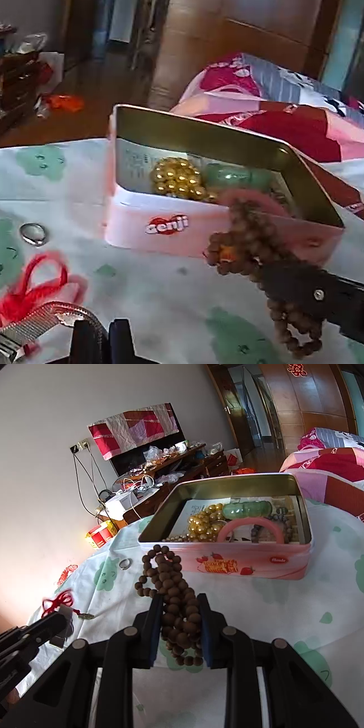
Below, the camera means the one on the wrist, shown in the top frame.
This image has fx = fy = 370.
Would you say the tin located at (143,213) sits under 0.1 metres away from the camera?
nope

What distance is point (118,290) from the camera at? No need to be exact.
0.22 metres

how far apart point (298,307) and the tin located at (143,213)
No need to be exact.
0.12 metres

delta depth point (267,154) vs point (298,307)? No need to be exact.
0.24 metres

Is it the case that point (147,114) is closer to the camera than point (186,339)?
nope

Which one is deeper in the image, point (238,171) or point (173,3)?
point (173,3)

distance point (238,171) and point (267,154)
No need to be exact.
0.10 metres

